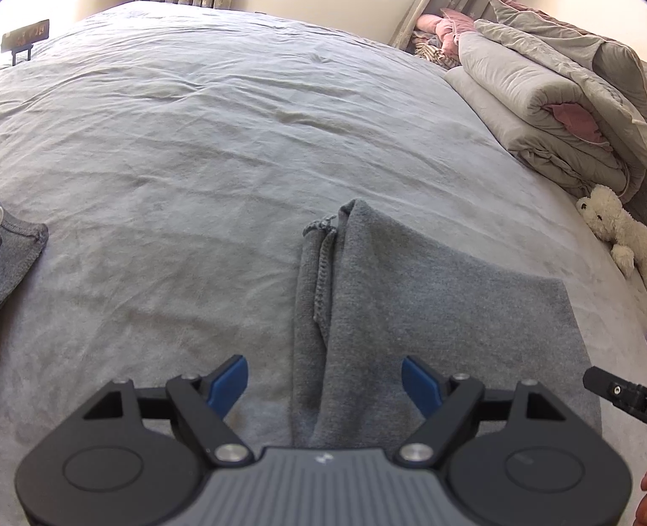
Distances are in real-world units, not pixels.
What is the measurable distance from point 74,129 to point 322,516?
16.12 inches

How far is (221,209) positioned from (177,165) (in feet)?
0.241

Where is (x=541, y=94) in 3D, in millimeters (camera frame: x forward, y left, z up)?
(491, -470, 378)

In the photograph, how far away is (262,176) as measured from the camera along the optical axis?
10.79 inches

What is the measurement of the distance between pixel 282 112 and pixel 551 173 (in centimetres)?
63.6

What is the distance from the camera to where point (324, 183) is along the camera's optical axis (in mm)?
294

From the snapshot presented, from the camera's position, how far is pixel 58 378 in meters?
0.120

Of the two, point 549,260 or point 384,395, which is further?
point 549,260

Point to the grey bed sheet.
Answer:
[193, 149]

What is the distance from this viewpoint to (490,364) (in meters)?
0.178

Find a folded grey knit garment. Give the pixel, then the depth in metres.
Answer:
[434,318], 0.187 metres

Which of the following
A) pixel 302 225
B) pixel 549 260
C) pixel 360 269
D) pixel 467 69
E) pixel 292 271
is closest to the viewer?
pixel 360 269

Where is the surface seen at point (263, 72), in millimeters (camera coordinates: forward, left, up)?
(468, 103, 330)

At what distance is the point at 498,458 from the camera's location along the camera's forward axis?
50 mm

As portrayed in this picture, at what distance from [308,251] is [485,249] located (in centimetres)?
21.3

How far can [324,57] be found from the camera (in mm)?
644

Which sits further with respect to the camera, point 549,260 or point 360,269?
point 549,260

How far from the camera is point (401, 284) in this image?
7.92 inches

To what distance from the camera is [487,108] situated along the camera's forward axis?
2.282 feet
